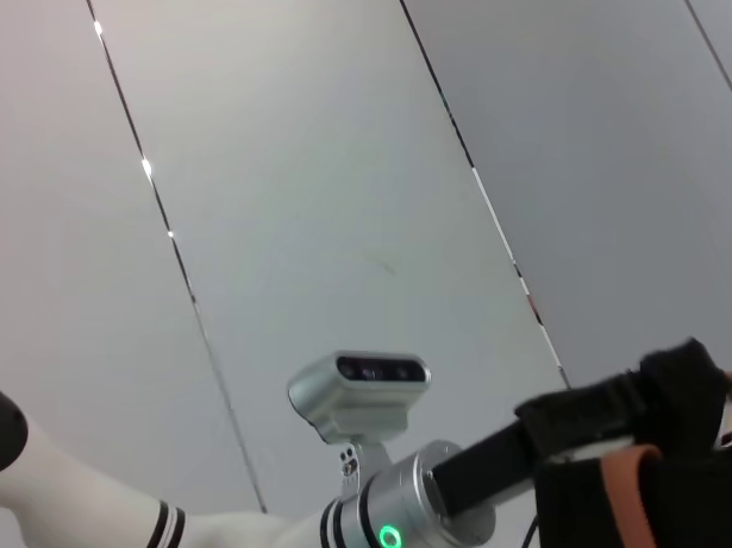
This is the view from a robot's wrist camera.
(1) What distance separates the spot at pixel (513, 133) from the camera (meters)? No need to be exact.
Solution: 0.87 meters.
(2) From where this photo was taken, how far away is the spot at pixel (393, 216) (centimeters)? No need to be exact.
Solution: 93 centimeters.
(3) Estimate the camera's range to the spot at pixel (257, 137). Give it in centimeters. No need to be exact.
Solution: 92 centimeters.
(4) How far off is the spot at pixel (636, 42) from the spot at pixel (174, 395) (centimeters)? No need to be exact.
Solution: 60 centimeters.
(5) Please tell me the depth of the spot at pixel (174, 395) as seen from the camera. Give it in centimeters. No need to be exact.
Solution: 82 centimeters.
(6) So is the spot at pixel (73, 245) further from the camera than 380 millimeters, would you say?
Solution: Yes.
